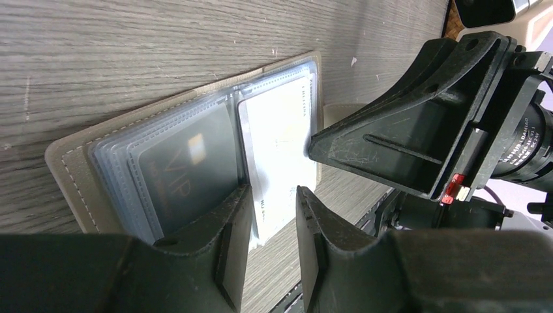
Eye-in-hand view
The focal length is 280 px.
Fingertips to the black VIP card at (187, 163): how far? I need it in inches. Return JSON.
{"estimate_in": 1.9}

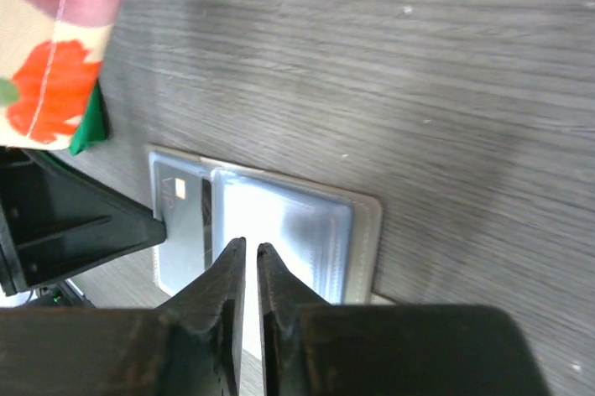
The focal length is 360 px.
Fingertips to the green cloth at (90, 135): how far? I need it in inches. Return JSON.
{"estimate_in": 6.7}

